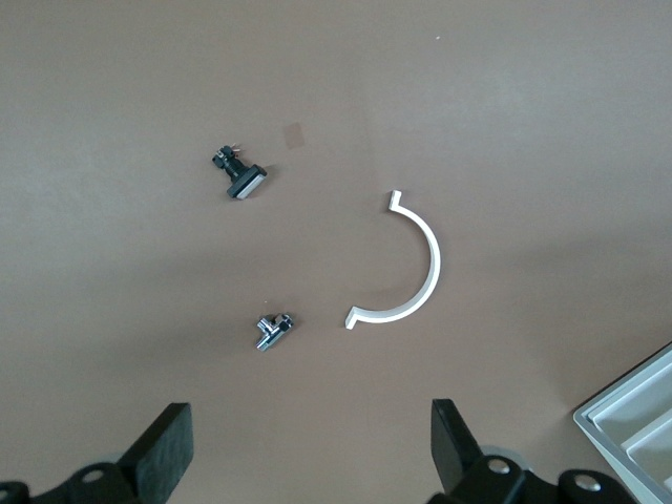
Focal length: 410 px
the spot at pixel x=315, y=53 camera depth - 19.5 inches
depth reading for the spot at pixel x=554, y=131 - 20.4 inches
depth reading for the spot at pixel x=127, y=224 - 20.9 inches
